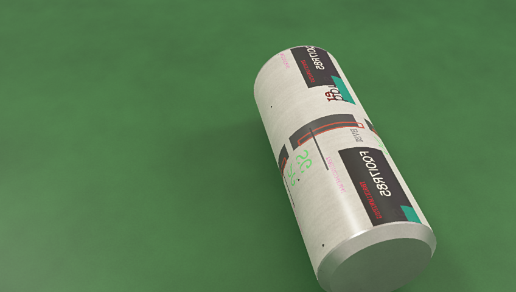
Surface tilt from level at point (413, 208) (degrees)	39
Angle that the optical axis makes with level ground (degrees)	45
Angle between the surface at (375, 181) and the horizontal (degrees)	10
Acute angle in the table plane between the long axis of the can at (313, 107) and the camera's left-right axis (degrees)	77
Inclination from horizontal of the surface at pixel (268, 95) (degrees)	61
